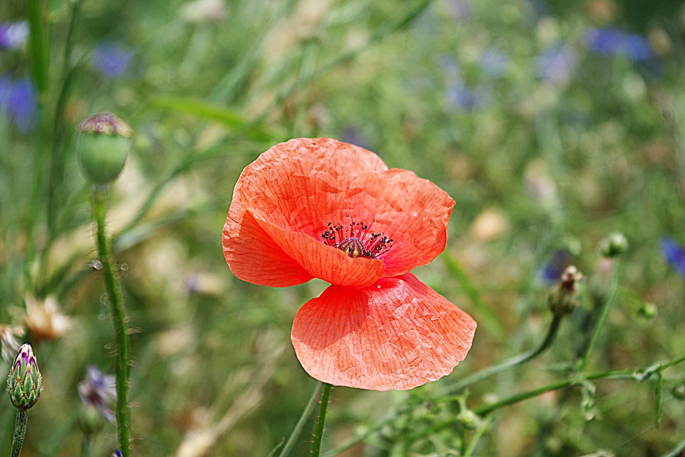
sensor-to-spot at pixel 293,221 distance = 26 cm
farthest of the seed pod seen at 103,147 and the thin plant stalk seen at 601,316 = the thin plant stalk
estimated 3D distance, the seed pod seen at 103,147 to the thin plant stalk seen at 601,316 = 14 cm
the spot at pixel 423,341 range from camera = 24 cm
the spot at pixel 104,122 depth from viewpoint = 23 cm
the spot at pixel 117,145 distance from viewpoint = 23 cm
